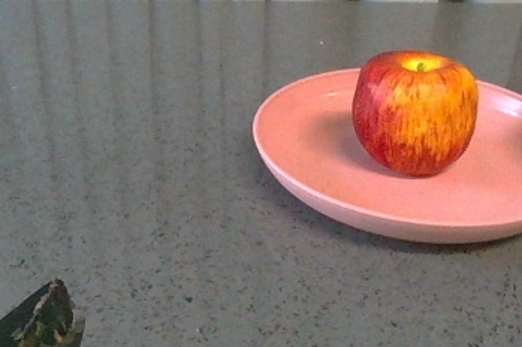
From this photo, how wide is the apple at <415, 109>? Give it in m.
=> 0.068 meters
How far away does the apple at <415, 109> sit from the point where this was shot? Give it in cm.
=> 31.8 centimeters
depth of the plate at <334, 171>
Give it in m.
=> 0.358 meters
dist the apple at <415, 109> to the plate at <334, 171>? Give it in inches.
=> 2.5 inches
